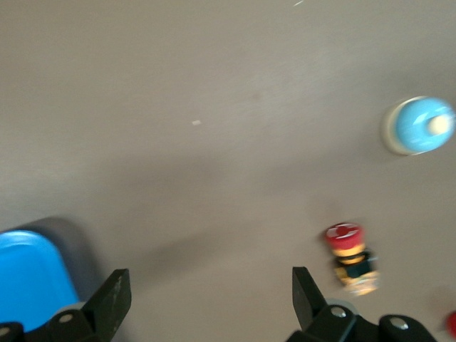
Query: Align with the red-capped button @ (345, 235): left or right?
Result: right
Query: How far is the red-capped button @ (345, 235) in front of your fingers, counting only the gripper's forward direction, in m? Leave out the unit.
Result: 0.135
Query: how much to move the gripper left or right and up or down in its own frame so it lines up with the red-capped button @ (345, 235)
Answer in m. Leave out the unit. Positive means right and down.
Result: (0.140, 0.026)
